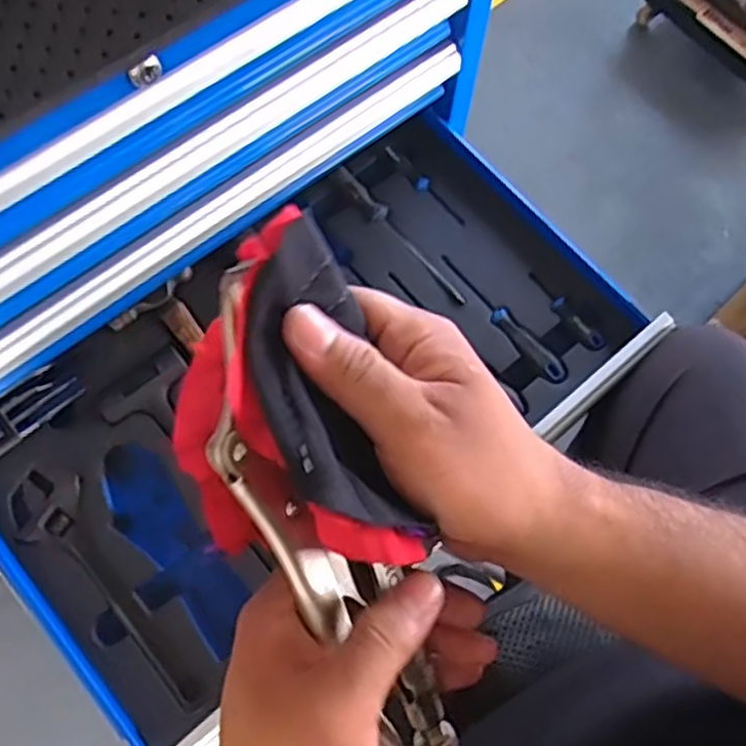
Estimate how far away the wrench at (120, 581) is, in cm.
62.7
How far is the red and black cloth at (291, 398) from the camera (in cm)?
26.4
